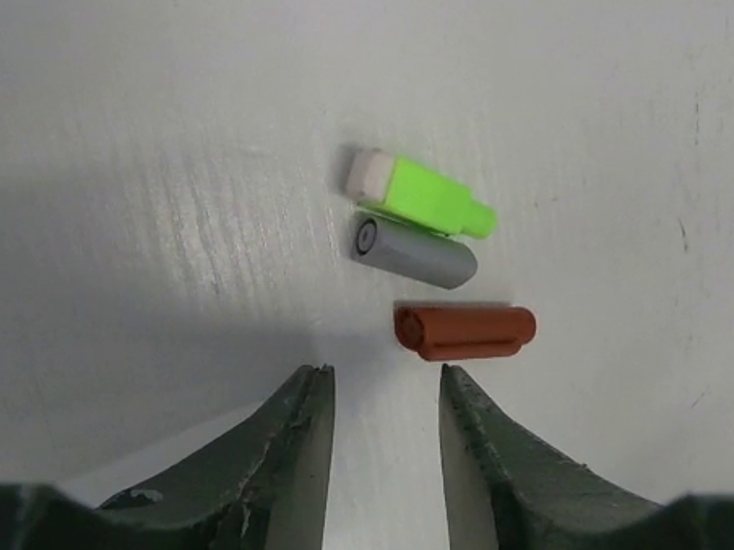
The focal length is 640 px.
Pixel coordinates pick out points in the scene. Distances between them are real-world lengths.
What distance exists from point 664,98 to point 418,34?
3.82 inches

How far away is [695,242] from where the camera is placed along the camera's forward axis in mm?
224

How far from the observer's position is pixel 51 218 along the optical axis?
0.391 feet

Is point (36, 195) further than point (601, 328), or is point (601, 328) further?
point (601, 328)

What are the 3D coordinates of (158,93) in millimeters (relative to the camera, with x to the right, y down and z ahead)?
(-40, -35, 126)

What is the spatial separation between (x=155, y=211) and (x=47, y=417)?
0.148ft

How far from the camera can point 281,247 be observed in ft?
0.470

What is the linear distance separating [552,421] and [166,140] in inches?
5.56

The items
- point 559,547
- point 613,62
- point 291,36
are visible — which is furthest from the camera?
point 613,62

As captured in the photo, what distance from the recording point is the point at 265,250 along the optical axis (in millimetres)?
142

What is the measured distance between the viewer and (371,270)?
0.156 meters

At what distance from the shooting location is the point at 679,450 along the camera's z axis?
238mm

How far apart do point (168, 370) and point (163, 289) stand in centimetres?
1.7

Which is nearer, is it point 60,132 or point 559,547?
point 559,547

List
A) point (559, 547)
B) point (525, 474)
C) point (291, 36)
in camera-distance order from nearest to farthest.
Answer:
point (559, 547), point (525, 474), point (291, 36)

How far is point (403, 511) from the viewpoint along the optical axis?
172mm

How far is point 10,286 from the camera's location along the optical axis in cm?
11.7

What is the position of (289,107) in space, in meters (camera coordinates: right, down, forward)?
(-0.017, -0.036, 0.140)

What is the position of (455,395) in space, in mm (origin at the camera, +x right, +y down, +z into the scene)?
(16, 22, 117)

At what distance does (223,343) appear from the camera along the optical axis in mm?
139

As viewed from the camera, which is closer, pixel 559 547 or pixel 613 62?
pixel 559 547

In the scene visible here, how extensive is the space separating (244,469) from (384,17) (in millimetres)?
109

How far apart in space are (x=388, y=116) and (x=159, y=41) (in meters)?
0.053
